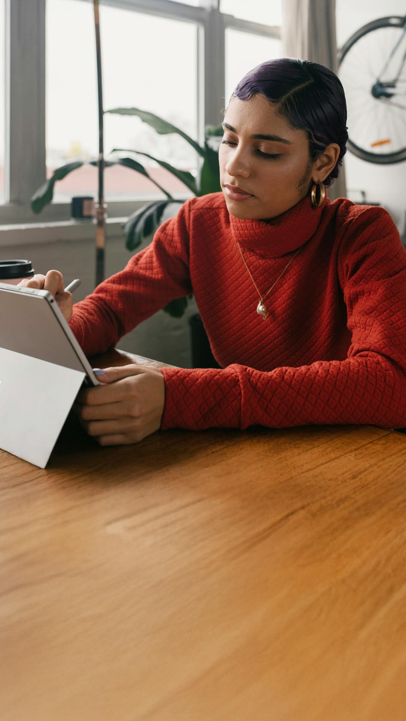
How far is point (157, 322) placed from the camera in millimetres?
2549

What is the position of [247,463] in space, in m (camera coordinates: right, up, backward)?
(0.05, -0.12, -0.71)

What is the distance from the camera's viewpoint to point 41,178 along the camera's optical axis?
2178mm

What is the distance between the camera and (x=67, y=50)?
2168 mm

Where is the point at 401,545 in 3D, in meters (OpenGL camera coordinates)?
(0.18, -0.17, -0.56)

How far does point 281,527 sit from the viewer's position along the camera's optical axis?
58 centimetres

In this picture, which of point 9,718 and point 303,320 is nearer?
point 9,718

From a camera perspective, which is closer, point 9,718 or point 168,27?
point 9,718

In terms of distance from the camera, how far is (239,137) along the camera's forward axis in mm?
995

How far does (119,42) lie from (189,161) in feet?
1.96

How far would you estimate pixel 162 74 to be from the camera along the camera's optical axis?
2.58 m

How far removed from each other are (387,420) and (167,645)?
0.52 m

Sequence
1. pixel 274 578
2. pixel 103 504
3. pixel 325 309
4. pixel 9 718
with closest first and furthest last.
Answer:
pixel 9 718 → pixel 274 578 → pixel 103 504 → pixel 325 309

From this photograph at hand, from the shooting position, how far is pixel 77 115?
7.41 feet

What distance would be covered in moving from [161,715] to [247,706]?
0.05 meters

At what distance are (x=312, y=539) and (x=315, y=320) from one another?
663 mm

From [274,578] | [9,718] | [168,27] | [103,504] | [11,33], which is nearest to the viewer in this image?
[9,718]

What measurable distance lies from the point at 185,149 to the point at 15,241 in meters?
1.14

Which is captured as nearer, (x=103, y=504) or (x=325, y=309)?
(x=103, y=504)

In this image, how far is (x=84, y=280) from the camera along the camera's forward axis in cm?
222

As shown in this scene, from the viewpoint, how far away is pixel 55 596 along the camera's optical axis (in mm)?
478

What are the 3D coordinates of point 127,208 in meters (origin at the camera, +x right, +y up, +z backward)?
(-0.31, 0.63, -2.54)

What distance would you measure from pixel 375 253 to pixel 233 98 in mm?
354
